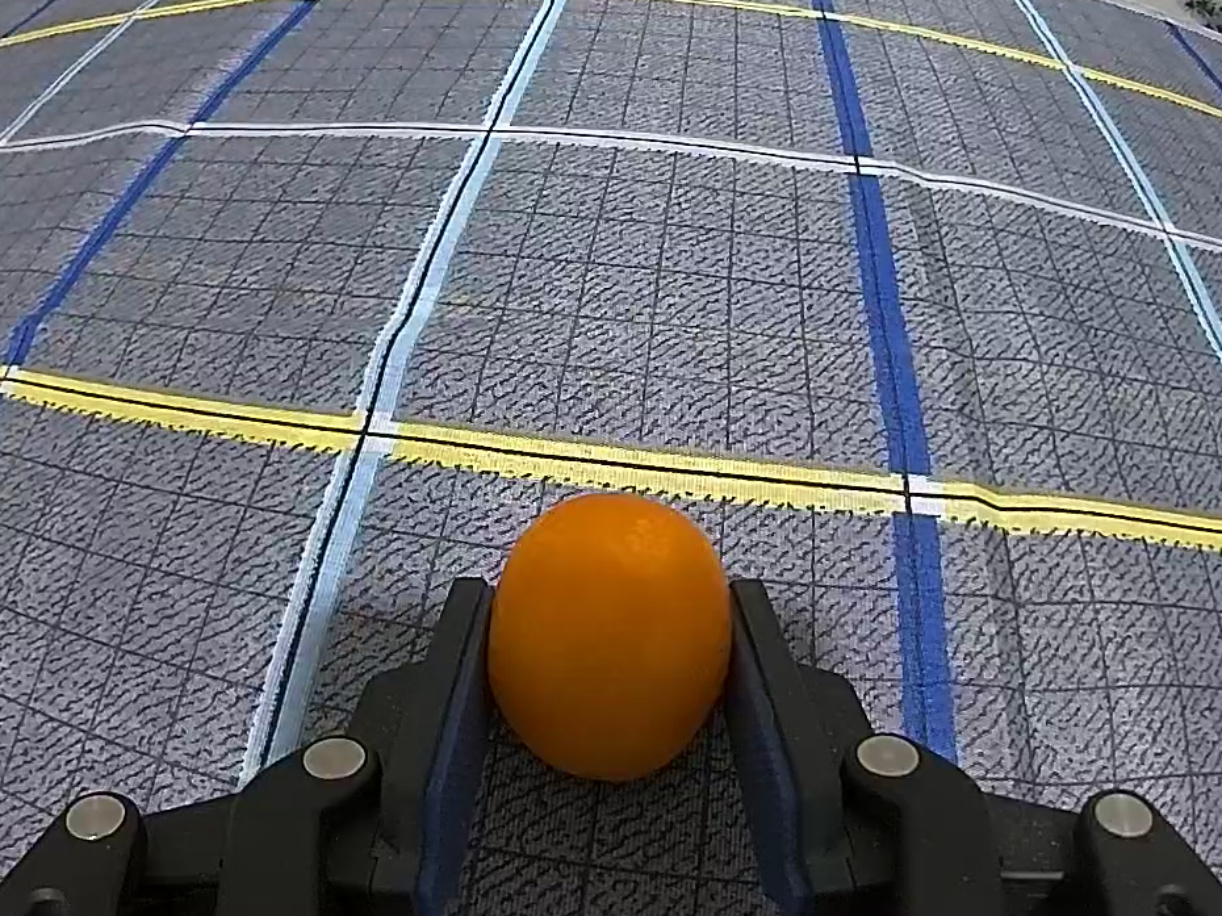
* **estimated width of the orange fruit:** 3.1 cm
